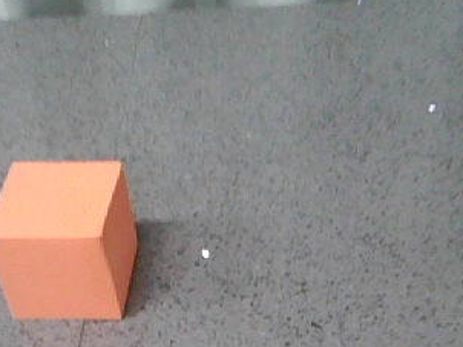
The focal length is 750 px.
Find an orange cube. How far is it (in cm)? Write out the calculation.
Pixel: (59, 235)
Edges: (60, 161), (60, 318)
Span in pixels = 318 - 161 = 157 px
True span: about 8.4 cm
Depth = focal length * true span / span in pixels = 750 * 8.4 / 157 = 40.1 cm
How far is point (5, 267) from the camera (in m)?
0.383
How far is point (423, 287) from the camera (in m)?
0.409
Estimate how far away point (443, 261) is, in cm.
42.2
